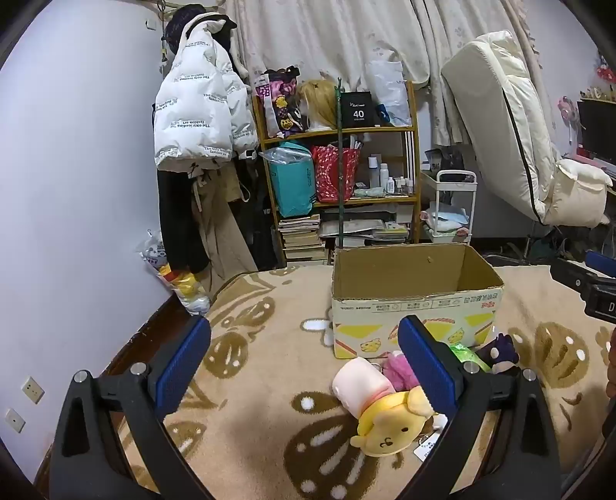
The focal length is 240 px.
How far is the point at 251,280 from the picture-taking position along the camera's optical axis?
0.58 m

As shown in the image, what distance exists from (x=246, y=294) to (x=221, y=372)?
0.712ft

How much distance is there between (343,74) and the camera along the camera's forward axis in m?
0.91

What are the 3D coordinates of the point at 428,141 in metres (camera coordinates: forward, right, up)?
(1.077, 0.679, 0.604)

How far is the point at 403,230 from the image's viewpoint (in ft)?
3.56

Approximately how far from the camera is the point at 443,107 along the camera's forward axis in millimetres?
882

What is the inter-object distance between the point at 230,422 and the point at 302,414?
0.09 metres

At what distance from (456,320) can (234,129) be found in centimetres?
92.2

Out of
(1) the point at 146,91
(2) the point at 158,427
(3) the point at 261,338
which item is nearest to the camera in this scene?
(2) the point at 158,427

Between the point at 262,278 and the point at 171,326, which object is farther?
the point at 171,326

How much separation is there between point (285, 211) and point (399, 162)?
66.6 cm

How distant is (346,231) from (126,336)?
46.71 inches

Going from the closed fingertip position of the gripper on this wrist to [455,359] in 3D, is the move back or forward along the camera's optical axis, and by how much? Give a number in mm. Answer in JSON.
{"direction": "back", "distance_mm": 64}

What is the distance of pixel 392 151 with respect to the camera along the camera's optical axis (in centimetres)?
113.2

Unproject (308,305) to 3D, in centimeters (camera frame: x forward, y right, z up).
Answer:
(44.4, 0.7, -10.2)

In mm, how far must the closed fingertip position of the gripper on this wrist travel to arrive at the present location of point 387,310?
169

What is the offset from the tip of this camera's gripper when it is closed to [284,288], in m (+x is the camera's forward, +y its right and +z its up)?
(0.376, -0.043, -0.046)

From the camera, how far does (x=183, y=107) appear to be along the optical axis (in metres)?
0.60

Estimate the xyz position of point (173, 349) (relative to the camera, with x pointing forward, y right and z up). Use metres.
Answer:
(0.074, -0.050, -0.037)

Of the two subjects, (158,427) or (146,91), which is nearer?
(158,427)

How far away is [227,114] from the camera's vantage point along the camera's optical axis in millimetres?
711

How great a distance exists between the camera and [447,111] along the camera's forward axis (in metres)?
0.88

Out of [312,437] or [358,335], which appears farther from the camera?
[358,335]

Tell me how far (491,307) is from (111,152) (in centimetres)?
132.2

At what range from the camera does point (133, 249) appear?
0.89 meters

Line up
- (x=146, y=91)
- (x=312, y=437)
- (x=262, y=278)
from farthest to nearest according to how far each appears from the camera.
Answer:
1. (x=146, y=91)
2. (x=262, y=278)
3. (x=312, y=437)

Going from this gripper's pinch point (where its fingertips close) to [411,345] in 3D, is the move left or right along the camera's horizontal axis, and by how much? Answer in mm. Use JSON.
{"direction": "right", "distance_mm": 47}
